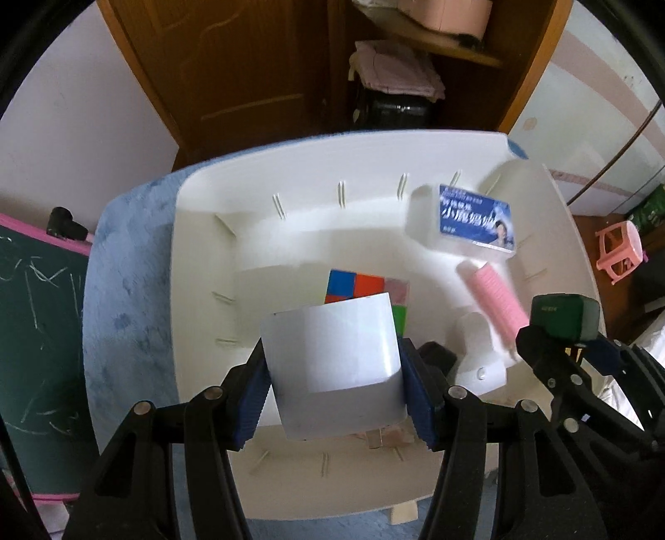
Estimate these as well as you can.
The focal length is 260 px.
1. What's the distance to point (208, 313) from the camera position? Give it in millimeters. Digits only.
172
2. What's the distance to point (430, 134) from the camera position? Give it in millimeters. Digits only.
167
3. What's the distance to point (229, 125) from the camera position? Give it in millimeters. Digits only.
1045
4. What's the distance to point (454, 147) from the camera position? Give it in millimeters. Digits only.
182
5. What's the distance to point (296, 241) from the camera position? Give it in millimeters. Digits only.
235
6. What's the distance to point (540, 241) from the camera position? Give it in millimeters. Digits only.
184
